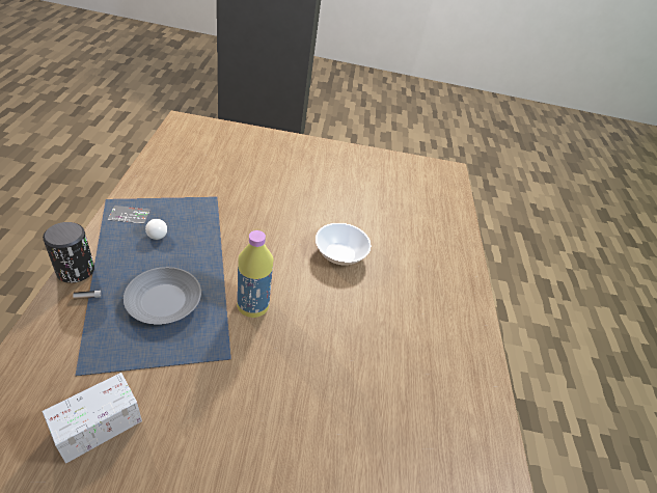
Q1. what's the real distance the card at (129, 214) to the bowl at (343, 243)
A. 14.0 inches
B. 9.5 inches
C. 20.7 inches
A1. C. 20.7 inches

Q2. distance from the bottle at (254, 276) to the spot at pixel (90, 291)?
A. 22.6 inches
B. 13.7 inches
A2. B. 13.7 inches

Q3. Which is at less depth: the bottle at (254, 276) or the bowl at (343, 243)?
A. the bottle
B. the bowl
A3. A. the bottle

